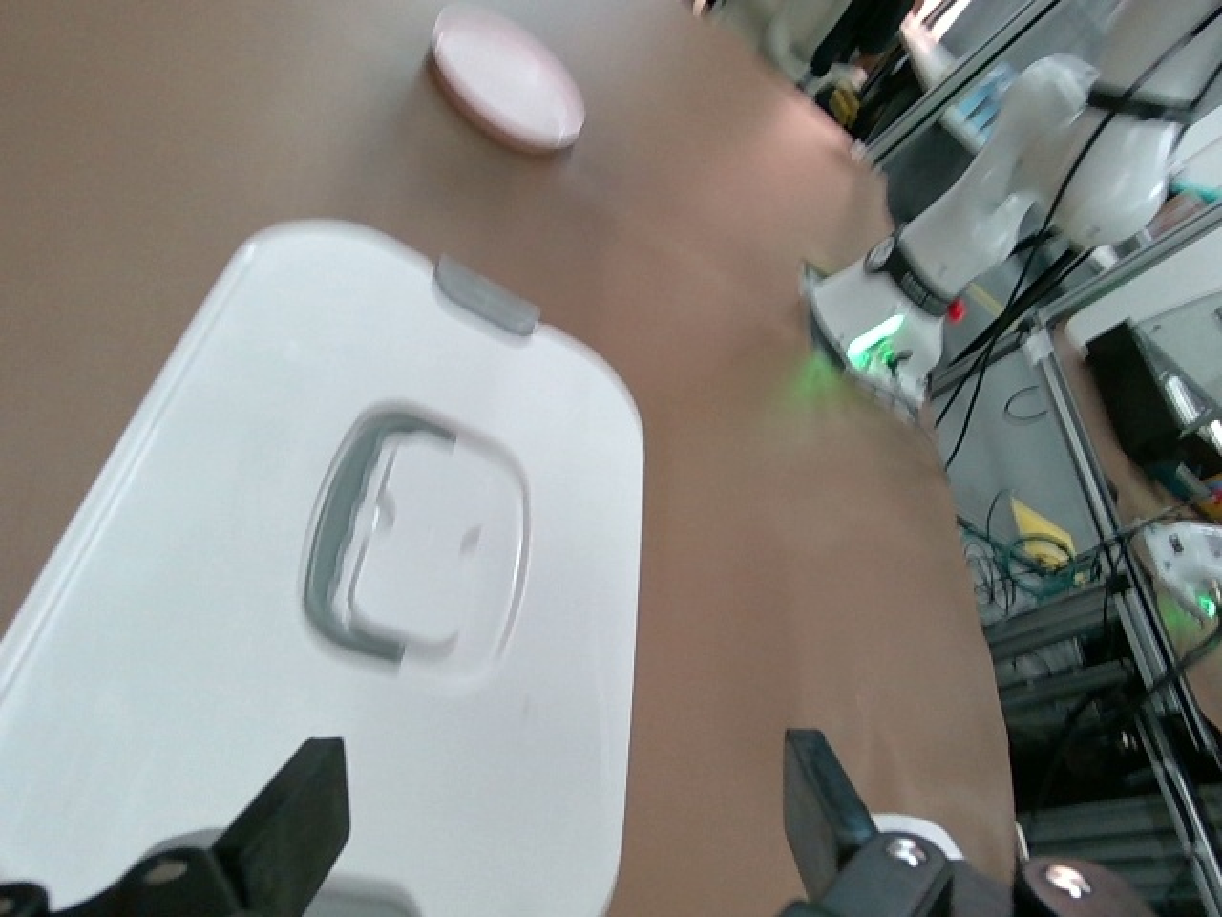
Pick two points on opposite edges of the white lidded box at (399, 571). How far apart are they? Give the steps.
Real size: about 25.4 cm
Edges: (52, 557), (637, 581)
Size in the image = sqrt((637 - 52)^2 + (581 - 557)^2) = 585 px
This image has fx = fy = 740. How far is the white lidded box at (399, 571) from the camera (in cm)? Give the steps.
Depth = focal length * real size / size in the image = 740 * 25.4 / 585 = 32.1 cm
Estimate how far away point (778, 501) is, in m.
0.77
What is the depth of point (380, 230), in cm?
61.9
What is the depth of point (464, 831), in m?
0.28
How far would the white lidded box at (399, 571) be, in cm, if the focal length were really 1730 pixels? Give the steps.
Depth = focal length * real size / size in the image = 1730 * 25.4 / 585 = 75.1 cm
